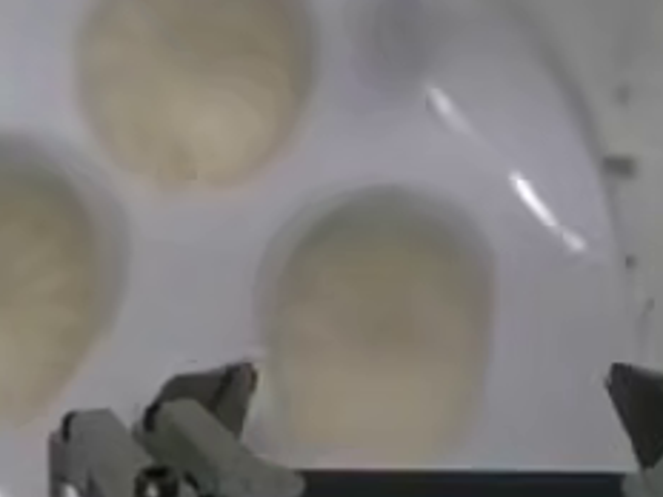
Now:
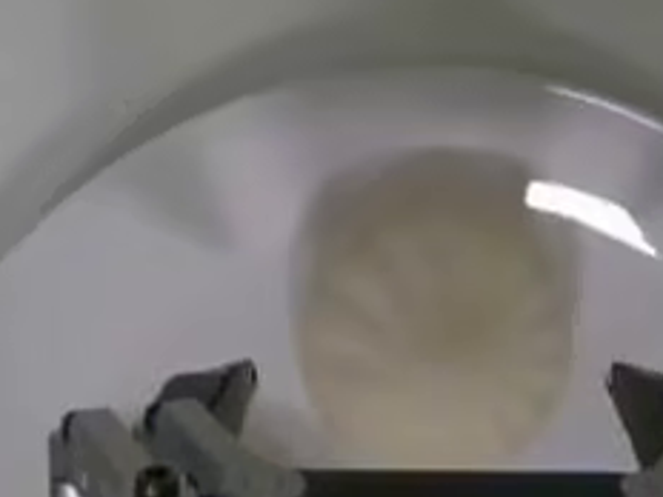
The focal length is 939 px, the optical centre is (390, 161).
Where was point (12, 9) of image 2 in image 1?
out of view
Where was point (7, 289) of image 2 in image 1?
out of view
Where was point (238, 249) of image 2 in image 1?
out of view
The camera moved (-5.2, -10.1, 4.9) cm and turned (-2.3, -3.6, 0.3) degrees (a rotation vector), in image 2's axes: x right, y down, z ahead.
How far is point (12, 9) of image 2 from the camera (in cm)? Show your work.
In image 1: out of view, so can't triangulate
Estimated depth ≈ 27.0 cm
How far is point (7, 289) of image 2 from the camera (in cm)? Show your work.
In image 1: out of view, so can't triangulate
Estimated depth ≈ 25.7 cm
